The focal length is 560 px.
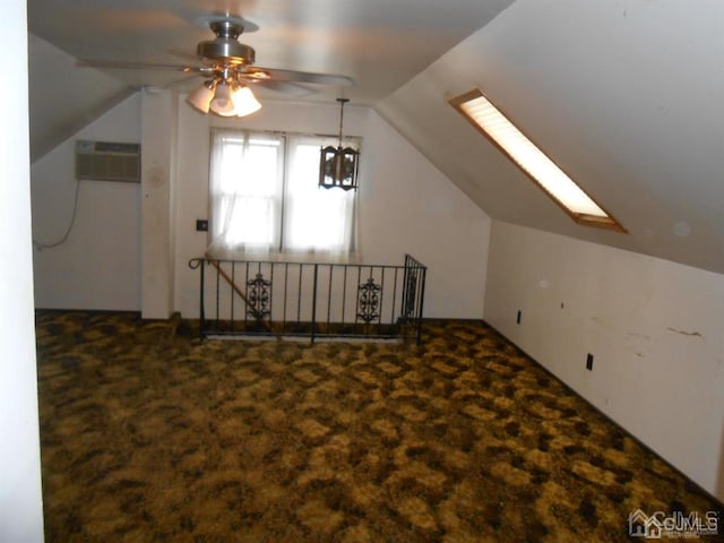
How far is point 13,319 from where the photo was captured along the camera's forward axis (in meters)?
0.90

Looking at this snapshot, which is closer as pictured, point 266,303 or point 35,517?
point 35,517

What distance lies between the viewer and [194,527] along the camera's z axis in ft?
8.44

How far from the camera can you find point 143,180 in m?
5.53

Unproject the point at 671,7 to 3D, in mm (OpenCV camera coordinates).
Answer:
(872, -745, 1573)

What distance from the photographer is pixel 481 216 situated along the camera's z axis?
639cm

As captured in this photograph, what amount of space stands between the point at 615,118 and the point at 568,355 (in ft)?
8.60

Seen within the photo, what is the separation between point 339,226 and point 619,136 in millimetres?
3780

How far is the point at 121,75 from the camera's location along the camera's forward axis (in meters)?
4.62

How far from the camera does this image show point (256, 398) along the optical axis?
403cm

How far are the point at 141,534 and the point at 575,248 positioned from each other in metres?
3.65

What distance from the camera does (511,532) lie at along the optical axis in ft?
8.76

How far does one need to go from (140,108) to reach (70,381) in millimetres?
2855

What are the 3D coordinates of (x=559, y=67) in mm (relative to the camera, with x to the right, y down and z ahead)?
(828, -857, 2342)

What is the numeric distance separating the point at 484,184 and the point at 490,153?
98 cm

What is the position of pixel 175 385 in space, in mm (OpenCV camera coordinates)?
(-1404, 858, 4211)

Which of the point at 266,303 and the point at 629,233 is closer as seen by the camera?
the point at 629,233

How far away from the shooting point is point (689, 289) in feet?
10.6

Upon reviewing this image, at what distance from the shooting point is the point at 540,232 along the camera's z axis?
16.9 feet

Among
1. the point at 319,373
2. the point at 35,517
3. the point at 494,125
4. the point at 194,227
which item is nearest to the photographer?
the point at 35,517

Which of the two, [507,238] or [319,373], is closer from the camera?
[319,373]

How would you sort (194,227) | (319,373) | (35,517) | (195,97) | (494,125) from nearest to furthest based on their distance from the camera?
(35,517) → (195,97) → (494,125) → (319,373) → (194,227)

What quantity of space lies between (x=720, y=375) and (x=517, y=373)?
199cm
